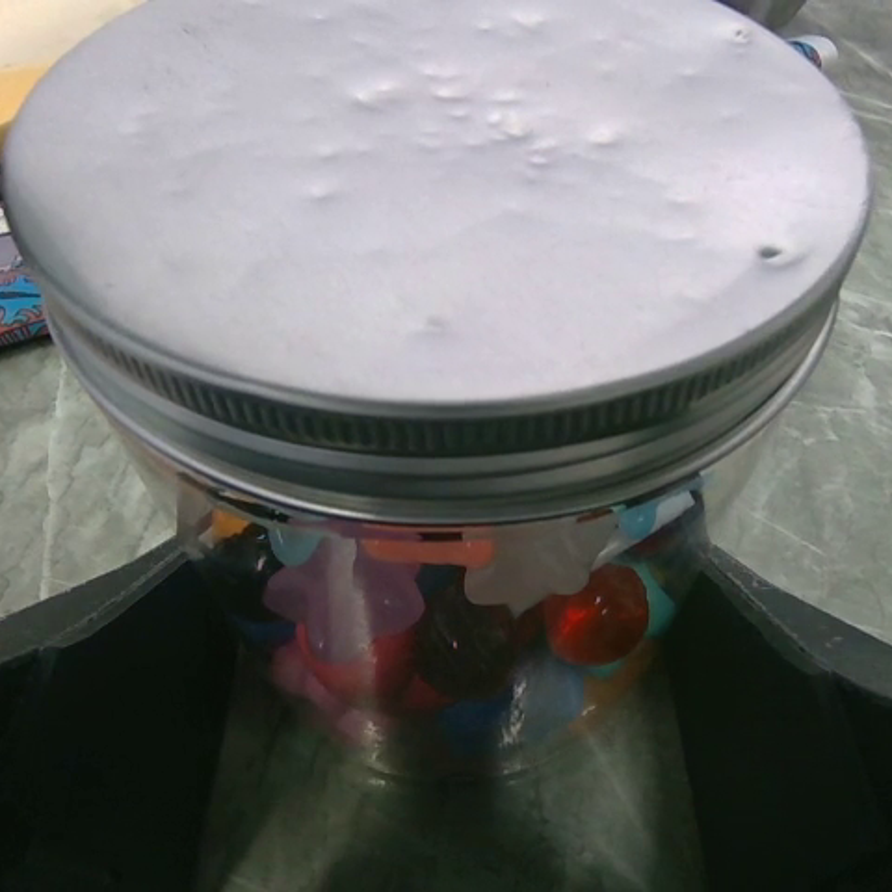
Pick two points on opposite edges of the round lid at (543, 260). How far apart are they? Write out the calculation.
True span ≈ 6.5 cm
Edges: (30, 260), (850, 260)
Apparent span = 850 - 30 = 820 px
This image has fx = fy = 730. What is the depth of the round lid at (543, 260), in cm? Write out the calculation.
Distance = focal length × true span / apparent span = 730 × 6.5 / 820 = 5.8 cm
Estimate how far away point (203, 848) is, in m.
0.117
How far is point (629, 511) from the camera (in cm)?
6.5
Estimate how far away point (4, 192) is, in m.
0.061
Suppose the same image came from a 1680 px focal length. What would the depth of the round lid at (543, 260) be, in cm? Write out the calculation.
Distance = focal length × true span / apparent span = 1680 × 6.5 / 820 = 13.3 cm
